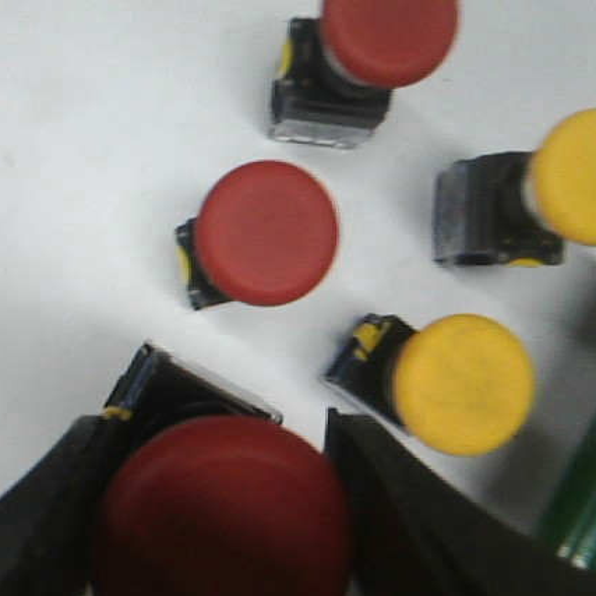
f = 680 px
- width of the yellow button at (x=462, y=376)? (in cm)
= 3.8
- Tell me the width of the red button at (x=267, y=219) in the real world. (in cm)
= 3.6
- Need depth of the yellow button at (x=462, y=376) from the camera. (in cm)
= 18.2
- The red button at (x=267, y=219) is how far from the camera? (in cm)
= 17.7
